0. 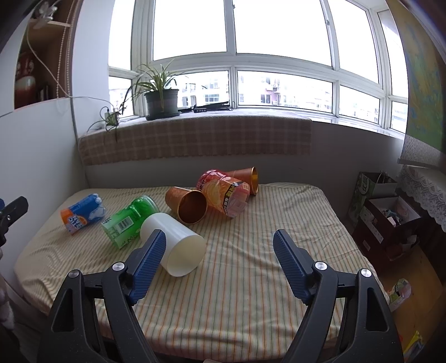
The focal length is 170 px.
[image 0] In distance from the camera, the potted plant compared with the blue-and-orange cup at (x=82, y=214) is farther.
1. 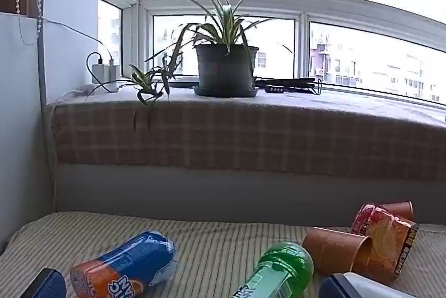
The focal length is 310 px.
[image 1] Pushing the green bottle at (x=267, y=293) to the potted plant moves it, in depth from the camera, farther
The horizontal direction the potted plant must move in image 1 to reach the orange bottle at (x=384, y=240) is right.
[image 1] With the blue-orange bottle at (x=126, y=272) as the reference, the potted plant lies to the right in the picture.
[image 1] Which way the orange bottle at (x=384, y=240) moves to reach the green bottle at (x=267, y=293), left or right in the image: left.
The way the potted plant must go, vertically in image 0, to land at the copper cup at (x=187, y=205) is down.
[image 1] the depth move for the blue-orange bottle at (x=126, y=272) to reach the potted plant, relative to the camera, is farther
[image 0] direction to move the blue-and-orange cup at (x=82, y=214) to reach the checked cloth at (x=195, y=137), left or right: right
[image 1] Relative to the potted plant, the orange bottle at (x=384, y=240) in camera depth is closer.
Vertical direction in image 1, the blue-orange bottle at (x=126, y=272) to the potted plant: up.
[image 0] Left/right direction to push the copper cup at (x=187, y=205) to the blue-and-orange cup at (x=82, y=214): left.
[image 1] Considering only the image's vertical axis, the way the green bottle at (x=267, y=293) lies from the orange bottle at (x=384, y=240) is down.
